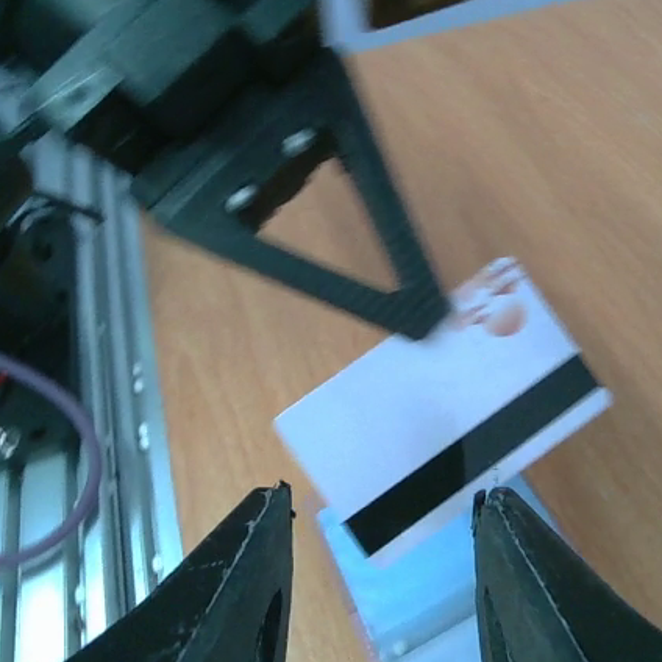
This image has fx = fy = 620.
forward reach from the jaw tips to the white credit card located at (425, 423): 7.3 cm
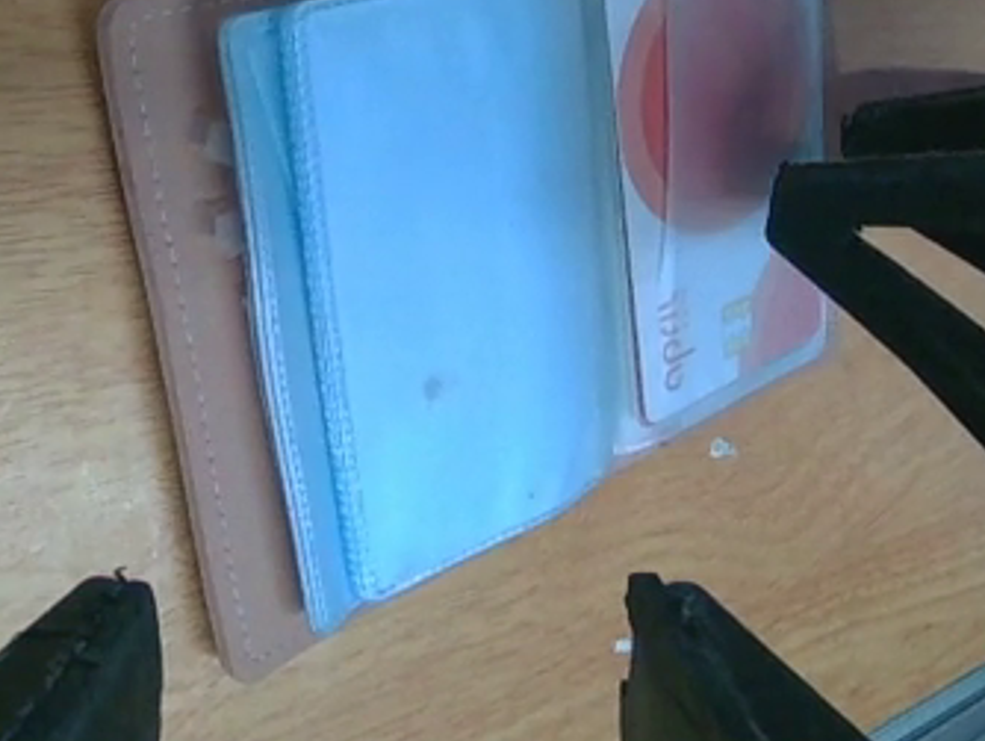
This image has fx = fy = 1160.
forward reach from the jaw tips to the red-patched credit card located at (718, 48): 13.7 cm
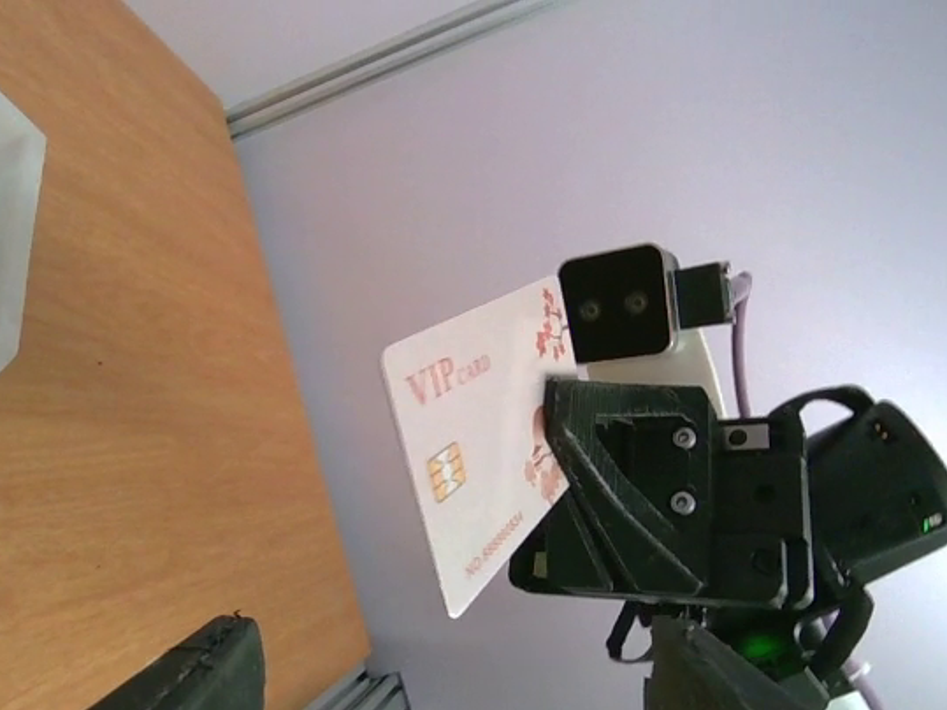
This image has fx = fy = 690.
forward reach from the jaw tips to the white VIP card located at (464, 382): 5.6 cm
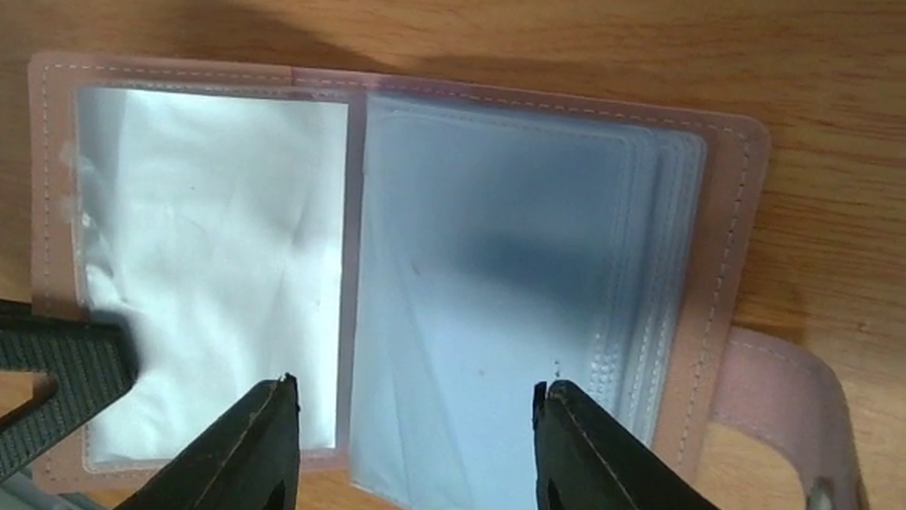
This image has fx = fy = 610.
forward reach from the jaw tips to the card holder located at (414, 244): 3.9 cm
